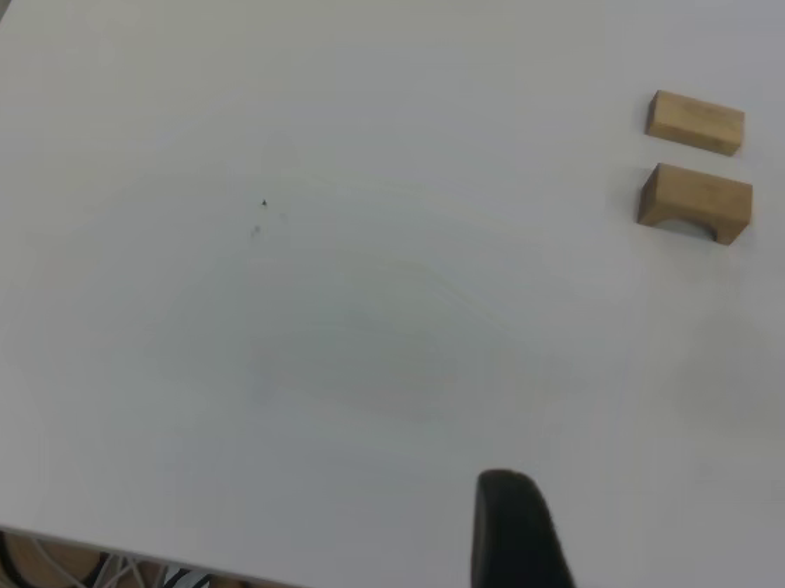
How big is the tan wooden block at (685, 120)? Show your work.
Physical span ≈ 6.6 cm
Edge pixels: (649, 111), (744, 136)
Span in the image = √((744 − 649)² + (136 − 111)²) = 98 px
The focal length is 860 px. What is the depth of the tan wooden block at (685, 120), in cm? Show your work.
Distance from the camera = focal length × physical span / span in the image = 860 × 6.6 / 98 = 57.9 cm
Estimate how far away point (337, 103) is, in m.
0.601
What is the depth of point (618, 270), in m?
0.555
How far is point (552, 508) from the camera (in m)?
0.481
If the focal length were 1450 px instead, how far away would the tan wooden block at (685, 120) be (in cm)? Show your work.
Distance from the camera = focal length × physical span / span in the image = 1450 × 6.6 / 98 = 97.7 cm
